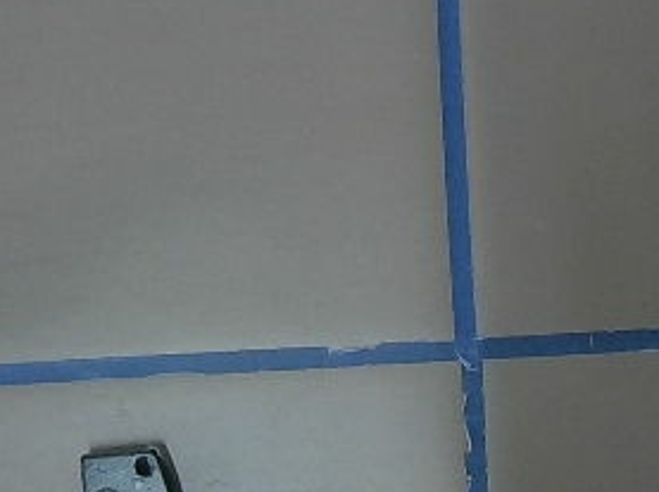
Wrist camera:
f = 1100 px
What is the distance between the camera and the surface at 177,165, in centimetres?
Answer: Around 50.9 centimetres.
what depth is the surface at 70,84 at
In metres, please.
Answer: 0.515 metres.
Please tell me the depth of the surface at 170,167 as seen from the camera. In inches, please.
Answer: The depth is 20.1 inches.
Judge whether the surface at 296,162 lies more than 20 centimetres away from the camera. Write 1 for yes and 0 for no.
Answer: 1
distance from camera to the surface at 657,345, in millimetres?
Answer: About 485 millimetres.
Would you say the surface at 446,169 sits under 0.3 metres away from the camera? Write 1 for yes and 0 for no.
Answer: 0
